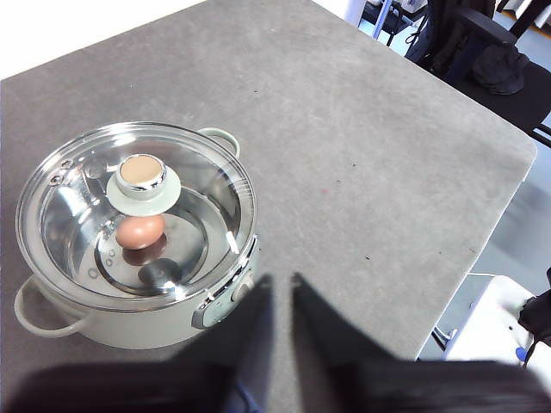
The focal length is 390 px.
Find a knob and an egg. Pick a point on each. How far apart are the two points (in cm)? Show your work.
Knob: at (142, 178), depth: about 37.5 cm
Egg: at (139, 231), depth: about 43.6 cm
Difference in the image plane: about 6.0 cm
Depth difference = 43.6 - 37.5 = 6.1 cm
Straight-line distance = sqrt(difference in the image plane^2 + depth difference^2) = sqrt(6.0^2 + 6.1^2) = 8.6 cm
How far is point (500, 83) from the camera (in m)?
1.493
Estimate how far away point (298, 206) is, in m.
0.627
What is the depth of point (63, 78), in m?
0.697
